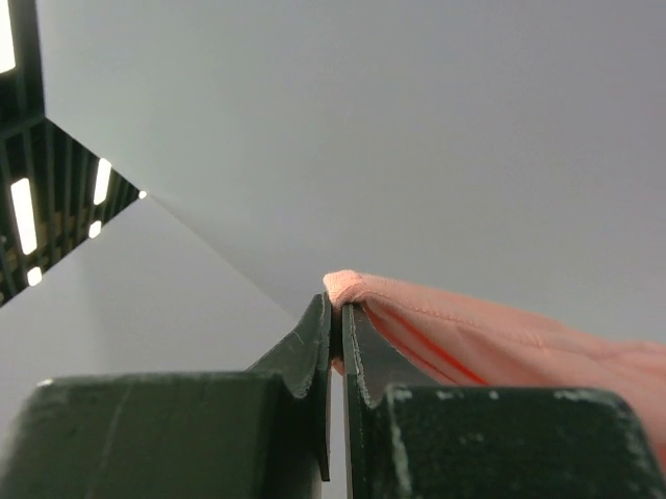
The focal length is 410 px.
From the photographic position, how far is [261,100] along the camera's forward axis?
62.9 cm

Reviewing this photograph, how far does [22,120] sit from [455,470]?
3.109m

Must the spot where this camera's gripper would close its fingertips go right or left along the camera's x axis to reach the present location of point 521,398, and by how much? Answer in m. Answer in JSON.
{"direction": "right", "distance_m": 0.016}

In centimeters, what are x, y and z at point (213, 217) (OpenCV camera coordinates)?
(-28.5, -8.6, 91.4)

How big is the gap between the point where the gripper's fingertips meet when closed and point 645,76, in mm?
428

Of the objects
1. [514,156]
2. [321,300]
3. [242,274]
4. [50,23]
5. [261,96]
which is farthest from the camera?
[242,274]

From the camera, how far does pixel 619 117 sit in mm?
424

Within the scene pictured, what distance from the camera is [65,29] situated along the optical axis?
72.2 cm

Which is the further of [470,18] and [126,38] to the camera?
[126,38]

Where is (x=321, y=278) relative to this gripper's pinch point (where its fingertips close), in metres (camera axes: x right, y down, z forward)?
(-0.042, 0.029, 0.724)

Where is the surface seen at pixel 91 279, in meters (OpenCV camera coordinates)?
(-0.537, 0.050, 0.870)

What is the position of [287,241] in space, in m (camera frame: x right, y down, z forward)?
(-0.110, -0.030, 0.844)

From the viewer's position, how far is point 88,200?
3799mm

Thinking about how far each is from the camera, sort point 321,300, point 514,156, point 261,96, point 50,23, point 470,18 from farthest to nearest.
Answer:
point 50,23
point 261,96
point 514,156
point 470,18
point 321,300

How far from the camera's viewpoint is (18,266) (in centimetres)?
354.9

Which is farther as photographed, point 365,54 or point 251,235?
point 251,235

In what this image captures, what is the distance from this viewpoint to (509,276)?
0.631 m

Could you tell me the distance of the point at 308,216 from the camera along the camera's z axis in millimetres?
760

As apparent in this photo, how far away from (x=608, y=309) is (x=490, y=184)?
0.259 m

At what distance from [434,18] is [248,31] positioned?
26.3 cm

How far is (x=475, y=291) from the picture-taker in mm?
685

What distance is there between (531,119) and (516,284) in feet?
0.884

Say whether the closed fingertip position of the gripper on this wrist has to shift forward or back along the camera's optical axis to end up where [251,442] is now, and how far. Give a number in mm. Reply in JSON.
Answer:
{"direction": "back", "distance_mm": 117}

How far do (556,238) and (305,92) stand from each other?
403 millimetres

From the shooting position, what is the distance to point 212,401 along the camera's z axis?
3.3cm

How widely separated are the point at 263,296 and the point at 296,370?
98.5cm

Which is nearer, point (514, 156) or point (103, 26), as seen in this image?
point (514, 156)
